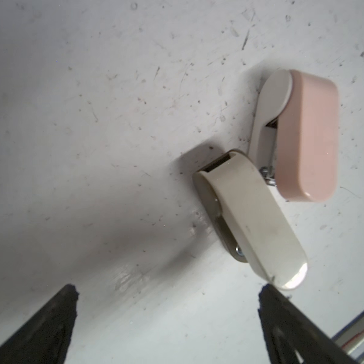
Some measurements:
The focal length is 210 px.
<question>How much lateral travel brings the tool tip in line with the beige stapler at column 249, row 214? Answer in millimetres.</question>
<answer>Right 39 mm</answer>
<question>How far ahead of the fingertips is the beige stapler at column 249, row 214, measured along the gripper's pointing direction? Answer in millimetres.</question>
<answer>17 mm</answer>
